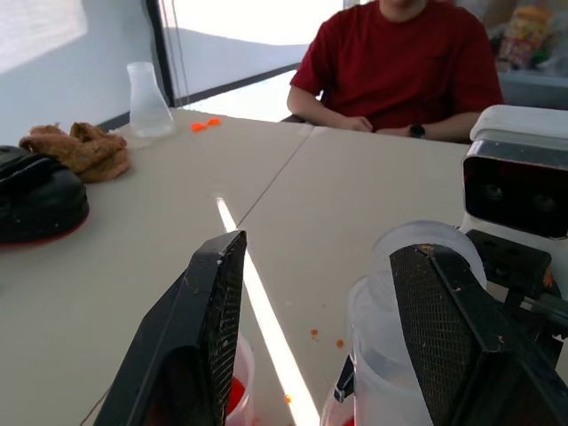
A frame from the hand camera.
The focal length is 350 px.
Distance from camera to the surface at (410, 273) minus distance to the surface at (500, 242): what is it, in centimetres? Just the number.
-6.9
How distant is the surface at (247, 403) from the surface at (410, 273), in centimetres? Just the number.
15.5
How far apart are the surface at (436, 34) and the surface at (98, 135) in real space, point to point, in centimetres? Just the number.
87.4
